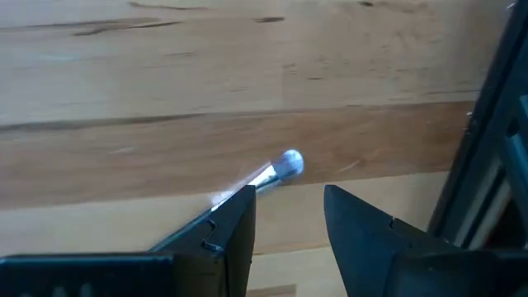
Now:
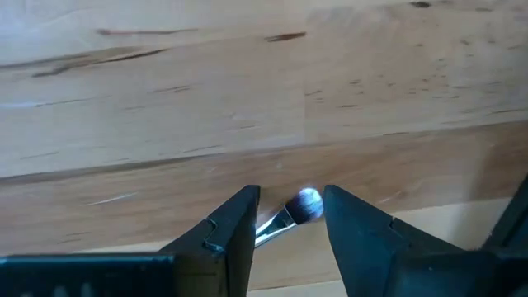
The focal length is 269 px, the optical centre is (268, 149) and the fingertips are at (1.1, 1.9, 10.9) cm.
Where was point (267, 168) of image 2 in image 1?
[253, 129]
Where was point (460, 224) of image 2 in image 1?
[412, 195]
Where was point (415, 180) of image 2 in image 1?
[372, 149]
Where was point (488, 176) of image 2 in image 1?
[428, 151]
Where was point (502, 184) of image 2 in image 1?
[440, 158]
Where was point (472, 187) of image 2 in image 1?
[418, 160]
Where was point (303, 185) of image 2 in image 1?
[284, 146]
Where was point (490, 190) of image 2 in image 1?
[432, 164]
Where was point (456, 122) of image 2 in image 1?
[399, 99]
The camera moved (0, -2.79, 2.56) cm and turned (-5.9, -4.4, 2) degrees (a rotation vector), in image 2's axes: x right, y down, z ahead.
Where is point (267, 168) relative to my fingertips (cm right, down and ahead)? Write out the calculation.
In image 1: (253, 129)
Lens distortion: small
Corrected for the turn = (253, 129) rotated by (5.9, 4.4, -2) degrees = (272, 101)
Parallax in y = 101 - 168 = -67 px
Pixels from centre = 101 - 149 = -48 px
Depth = (focal length * move down - pixels from centre * move ahead) / parallax = (269 * (-2.79) - (-48) * 2.56) / (-67) = (-750.51 - (-122.88)) / (-67) = -627.63 / (-67) = 9.4 cm
Right of the camera = (x - centre x) * depth / focal length = (267 - 268) * 9.4 / 269 = 0.0 cm
Down from the camera = (y - centre y) * depth / focal length = (168 - 149) * 9.4 / 269 = 0.7 cm
Offset = (right, down, depth) - fingertips = (0.0, 0.7, 9.4) - (1.1, 1.9, 10.9) = (-1.1, -1.2, -1.5) cm
Between the fingers? maybe
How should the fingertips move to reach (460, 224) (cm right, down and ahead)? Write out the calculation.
In image 1: (412, 195)
Lens distortion: small
Corrected for the turn = (412, 195) rotated by (5.9, 4.4, -2) degrees = (439, 163)
Parallax in y = 163 - 224 = -61 px
Pixels from centre = 163 - 149 = 14 px
Depth = (focal length * move down - pixels from centre * move ahead) / parallax = (269 * (-2.79) - 14 * 2.56) / (-61) = (-750.51 - 35.84) / (-61) = -786.35 / (-61) = 12.9 cm
Right of the camera ≈ 9.4 cm
Down from the camera ≈ 3.7 cm
Offset = (right, down, depth) - fingertips = (9.4, 3.7, 12.9) - (1.1, 1.9, 10.9) = (8.3, 1.8, 2.0) cm
Between the fingers? no
